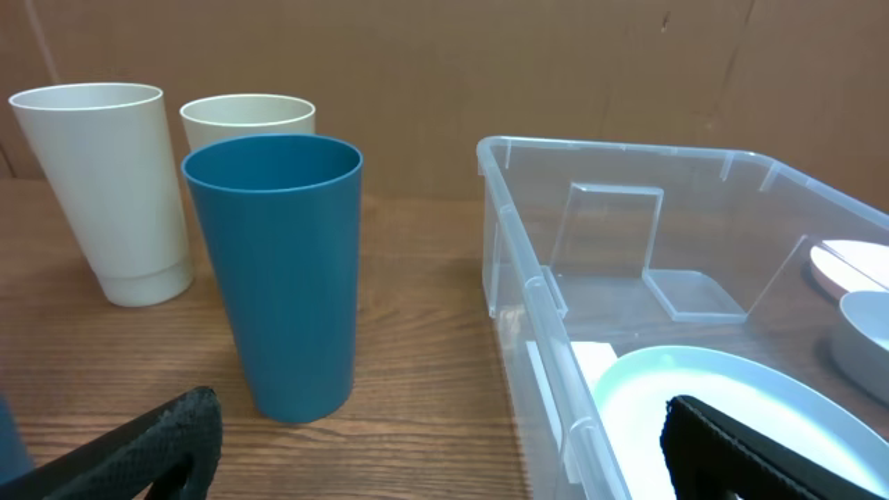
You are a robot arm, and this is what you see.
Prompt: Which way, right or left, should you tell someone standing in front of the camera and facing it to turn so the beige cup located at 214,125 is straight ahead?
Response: Right.

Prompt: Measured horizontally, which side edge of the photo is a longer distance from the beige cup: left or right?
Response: Right.

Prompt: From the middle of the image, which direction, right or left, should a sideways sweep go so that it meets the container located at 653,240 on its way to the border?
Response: Right.

